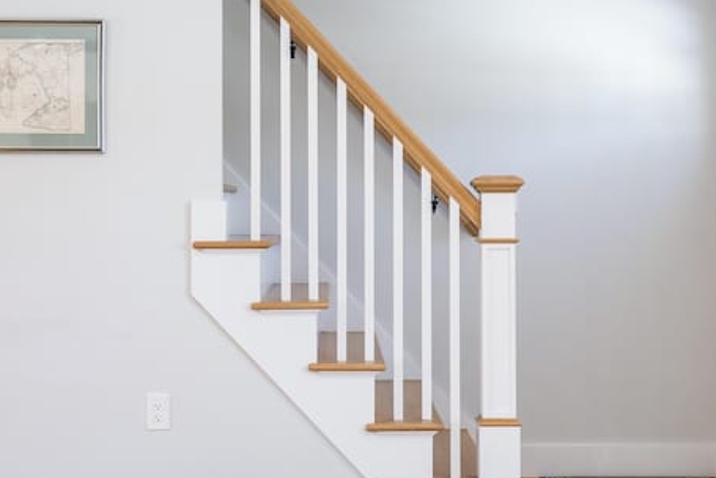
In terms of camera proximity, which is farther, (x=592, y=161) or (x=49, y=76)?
(x=592, y=161)

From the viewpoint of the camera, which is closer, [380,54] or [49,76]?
[49,76]

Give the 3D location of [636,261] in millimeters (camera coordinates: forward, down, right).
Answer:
(4327, 92, 1130)

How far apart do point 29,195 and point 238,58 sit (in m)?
1.19

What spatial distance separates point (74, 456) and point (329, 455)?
0.82 meters

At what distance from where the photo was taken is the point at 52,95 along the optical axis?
3.32m

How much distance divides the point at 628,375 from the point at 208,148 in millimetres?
2034

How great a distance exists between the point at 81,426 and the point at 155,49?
1.24 meters

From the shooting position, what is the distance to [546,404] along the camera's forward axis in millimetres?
4317

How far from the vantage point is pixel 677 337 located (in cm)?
433

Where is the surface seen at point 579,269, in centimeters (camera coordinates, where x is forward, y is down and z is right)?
(431, 12, 90)

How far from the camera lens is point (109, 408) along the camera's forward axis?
3.36 metres

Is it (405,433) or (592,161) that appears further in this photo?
(592,161)

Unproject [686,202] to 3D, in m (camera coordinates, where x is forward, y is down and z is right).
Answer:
(4.32, -0.15, 1.33)

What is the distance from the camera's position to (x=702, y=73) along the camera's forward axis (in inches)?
170

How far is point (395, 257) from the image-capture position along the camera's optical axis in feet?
11.3

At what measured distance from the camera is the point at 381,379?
13.7 feet

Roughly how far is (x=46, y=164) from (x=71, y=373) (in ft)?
2.23

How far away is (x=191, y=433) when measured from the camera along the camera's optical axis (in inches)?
133

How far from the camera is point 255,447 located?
133 inches

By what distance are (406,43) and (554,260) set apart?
1065 mm
